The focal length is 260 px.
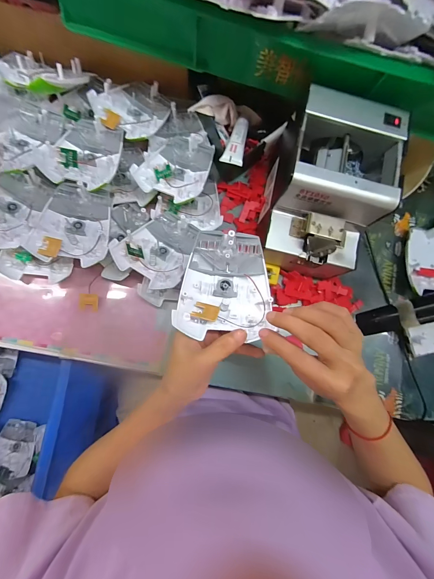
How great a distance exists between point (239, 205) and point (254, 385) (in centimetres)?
27.5

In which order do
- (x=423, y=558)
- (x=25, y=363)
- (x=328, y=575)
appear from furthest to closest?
(x=25, y=363), (x=423, y=558), (x=328, y=575)

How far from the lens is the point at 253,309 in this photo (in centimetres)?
27.7

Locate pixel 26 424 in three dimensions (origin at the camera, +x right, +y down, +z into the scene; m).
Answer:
(-0.442, 0.311, 0.610)

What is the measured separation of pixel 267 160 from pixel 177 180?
0.148m

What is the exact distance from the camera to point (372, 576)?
19.4cm

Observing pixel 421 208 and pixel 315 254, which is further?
pixel 421 208

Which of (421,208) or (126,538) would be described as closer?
(126,538)

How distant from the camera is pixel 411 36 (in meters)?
0.257

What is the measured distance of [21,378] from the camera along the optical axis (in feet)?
2.080

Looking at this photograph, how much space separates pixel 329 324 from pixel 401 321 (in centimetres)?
19.4

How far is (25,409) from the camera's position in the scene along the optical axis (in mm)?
633

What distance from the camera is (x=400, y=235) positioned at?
436 millimetres

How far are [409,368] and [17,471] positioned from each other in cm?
81.5

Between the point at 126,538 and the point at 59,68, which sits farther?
the point at 59,68

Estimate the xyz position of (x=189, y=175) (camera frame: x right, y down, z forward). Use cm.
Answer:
(-3.9, -16.3, 37.6)

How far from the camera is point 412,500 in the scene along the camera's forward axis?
28.1 centimetres

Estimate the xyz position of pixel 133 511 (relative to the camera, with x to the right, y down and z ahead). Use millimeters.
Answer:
(-70, 187, 222)

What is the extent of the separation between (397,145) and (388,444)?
1.139ft

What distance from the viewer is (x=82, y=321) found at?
37.2 centimetres

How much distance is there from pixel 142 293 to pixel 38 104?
0.992 feet

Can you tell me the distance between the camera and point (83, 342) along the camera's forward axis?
1.222ft

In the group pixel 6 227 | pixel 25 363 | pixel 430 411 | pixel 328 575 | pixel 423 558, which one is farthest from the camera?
pixel 25 363
